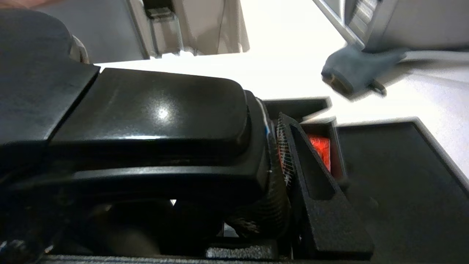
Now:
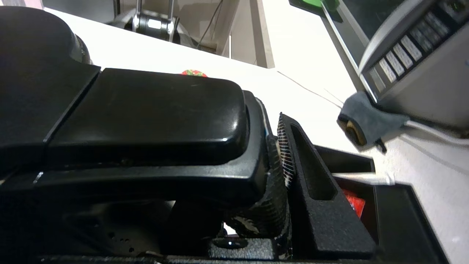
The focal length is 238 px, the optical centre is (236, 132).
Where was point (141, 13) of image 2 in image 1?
[158, 51]
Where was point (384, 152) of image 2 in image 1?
[383, 94]
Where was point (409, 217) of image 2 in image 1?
[420, 153]
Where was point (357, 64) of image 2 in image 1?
[339, 15]
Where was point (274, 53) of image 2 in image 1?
[252, 38]
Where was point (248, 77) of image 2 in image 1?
[224, 66]
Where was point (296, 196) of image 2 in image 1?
on the gripper
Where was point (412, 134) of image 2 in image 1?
[426, 67]
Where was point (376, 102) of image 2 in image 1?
[365, 46]
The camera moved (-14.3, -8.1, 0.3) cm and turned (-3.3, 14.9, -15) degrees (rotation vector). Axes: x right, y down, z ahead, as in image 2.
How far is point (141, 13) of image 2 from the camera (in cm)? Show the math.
Same point in image 1: (158, 51)
Lens distortion: small
Without the rotation = (158, 51) rotated by (3.3, -14.9, 15) degrees = (110, -4)
Shift in x = 110 − 141 = -31 px
Pixels from centre = 110 − 236 = -126 px
Depth = (focal length × move right − pixels from centre × move ahead) ÷ shift = (238 × (-14.3) − (-126) × 0.3) ÷ (-31) = (-3403.4 − (-37.8)) ÷ (-31) = -3365.6 ÷ (-31) = 108.6 cm
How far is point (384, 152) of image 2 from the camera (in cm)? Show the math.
Same point in image 1: (383, 94)
Lens distortion: small
Without the rotation = (383, 94) rotated by (3.3, -14.9, 15) degrees = (315, 113)
Shift in x = 315 − 384 = -69 px
Pixels from centre = 315 − 236 = 79 px
Depth = (focal length × move right − pixels from centre × move ahead) ÷ shift = (238 × (-14.3) − 79 × 0.3) ÷ (-69) = (-3403.4 − 23.7) ÷ (-69) = -3427.1 ÷ (-69) = 49.7 cm
